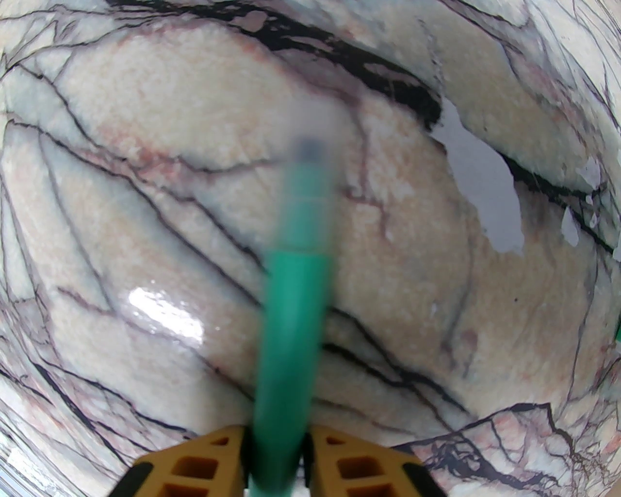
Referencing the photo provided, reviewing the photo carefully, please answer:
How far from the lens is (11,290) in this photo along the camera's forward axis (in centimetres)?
8.9

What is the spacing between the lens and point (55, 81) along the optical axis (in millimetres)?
79

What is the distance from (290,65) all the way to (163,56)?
0.037 m

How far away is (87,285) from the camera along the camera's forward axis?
0.087m

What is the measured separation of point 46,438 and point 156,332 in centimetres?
9.7

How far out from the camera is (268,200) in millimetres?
82

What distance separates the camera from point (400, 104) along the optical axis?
0.255 feet

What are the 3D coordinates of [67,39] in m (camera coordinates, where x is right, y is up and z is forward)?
(-0.076, 0.076, 0.076)

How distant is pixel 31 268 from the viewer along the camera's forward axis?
0.287 feet

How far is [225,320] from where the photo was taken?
0.286 ft

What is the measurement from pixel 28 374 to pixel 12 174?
79mm

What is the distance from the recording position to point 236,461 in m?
0.065

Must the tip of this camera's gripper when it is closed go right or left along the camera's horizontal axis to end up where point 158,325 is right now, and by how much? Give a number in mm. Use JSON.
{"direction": "left", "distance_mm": 37}

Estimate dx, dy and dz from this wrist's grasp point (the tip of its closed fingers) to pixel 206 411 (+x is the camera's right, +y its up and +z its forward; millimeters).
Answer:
(-25, -1, 2)

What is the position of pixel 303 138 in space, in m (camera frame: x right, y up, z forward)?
(0.006, 0.029, 0.080)

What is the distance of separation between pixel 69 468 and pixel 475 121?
0.709 ft

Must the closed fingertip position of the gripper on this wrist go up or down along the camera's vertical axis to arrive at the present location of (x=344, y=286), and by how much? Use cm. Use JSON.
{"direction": "up", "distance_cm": 4.0}

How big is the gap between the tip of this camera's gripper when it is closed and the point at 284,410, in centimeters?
1.5

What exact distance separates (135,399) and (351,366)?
71 millimetres

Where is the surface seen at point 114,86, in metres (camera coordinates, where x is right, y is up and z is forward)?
(-0.050, 0.050, 0.079)

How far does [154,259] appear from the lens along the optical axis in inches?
3.37

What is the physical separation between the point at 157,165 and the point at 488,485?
19.1 centimetres
